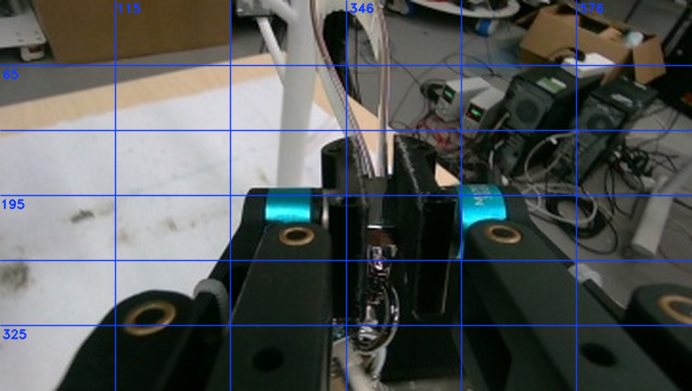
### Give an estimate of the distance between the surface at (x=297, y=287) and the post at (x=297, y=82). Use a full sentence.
As the crow flies, the surface at (x=297, y=287) to the post at (x=297, y=82) is 0.224 m.

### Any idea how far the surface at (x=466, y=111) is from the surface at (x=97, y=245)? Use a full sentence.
The vector from the surface at (x=466, y=111) to the surface at (x=97, y=245) has a length of 1.554 m.

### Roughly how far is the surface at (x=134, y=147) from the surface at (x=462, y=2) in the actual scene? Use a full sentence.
Measured in 3D, the distance from the surface at (x=134, y=147) to the surface at (x=462, y=2) is 2.624 m.

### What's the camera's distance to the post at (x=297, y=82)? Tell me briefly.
The depth at the post at (x=297, y=82) is 0.267 m.

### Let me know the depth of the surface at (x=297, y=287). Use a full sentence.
The distance from the camera to the surface at (x=297, y=287) is 0.062 m.

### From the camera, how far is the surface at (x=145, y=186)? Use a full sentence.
Seen from the camera, the surface at (x=145, y=186) lies at a depth of 0.376 m.

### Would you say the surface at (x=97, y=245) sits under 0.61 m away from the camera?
Yes.

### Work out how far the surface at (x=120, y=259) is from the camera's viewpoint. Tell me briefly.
The depth of the surface at (x=120, y=259) is 0.317 m.

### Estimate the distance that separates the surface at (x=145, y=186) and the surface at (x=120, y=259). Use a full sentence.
The surface at (x=145, y=186) and the surface at (x=120, y=259) are 0.082 m apart.

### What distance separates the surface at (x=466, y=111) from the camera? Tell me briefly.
The surface at (x=466, y=111) is at a depth of 1.666 m.

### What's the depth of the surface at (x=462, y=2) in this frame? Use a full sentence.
From where the picture was taken, the surface at (x=462, y=2) is about 2.571 m away.

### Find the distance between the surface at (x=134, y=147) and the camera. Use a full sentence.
The distance between the lens and the surface at (x=134, y=147) is 0.413 m.

